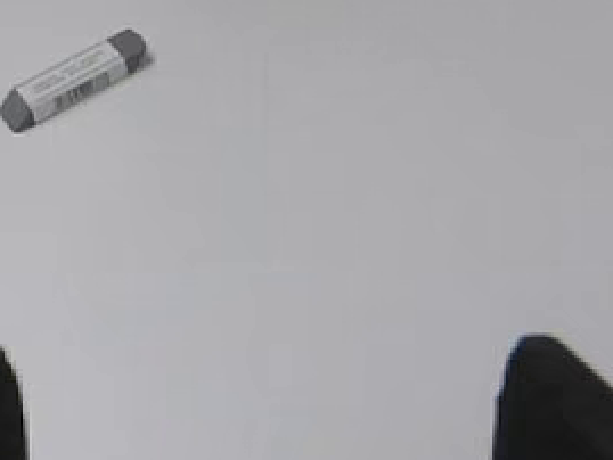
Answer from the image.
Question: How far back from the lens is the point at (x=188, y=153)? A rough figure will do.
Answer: The camera is 0.43 metres from the point at (x=188, y=153).

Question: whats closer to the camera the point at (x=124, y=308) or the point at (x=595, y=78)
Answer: That's the point at (x=124, y=308).

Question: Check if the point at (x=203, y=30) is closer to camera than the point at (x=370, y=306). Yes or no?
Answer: No.

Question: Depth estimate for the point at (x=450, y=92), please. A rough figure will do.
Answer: It's 0.45 metres away.

